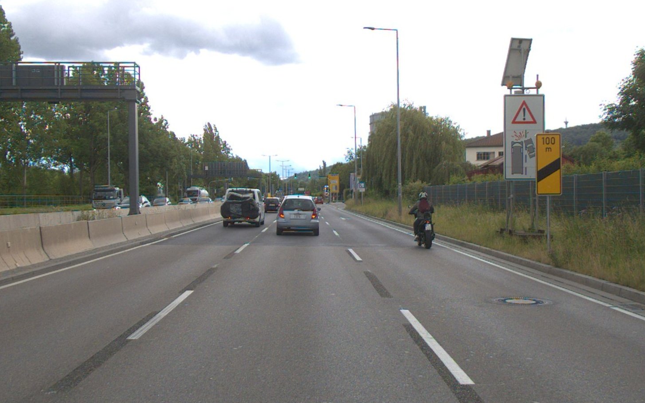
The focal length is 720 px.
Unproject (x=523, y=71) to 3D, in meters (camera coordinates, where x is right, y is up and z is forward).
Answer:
(6.21, 3.81, 22.03)

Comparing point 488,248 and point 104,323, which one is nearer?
point 104,323

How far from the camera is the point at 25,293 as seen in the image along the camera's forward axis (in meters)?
11.4

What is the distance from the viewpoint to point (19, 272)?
532 inches

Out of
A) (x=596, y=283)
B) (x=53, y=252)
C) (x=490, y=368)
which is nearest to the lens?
(x=490, y=368)

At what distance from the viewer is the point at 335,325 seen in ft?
28.4

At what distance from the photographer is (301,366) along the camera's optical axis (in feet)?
22.2

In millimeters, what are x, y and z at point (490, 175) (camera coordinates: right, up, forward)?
(9620, 1447, 41052)

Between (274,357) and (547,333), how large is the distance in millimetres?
3310

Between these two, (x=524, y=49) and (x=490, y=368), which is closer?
(x=490, y=368)

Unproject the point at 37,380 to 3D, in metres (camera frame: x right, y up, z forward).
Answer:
(-2.37, -1.42, 5.99)

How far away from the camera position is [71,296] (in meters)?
11.1

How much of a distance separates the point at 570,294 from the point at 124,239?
1500 centimetres

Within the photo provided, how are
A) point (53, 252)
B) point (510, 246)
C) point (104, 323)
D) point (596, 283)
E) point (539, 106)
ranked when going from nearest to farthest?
point (104, 323) → point (596, 283) → point (53, 252) → point (510, 246) → point (539, 106)

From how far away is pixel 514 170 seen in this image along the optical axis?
21802 millimetres

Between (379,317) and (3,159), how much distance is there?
261ft

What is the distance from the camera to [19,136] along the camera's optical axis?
79.3 metres

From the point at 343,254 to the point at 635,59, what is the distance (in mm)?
20954

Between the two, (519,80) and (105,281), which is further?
(519,80)

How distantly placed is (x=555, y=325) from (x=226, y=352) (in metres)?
4.23

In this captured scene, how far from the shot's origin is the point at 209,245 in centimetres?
2257

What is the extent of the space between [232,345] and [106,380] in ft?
5.62

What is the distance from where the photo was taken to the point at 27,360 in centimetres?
676
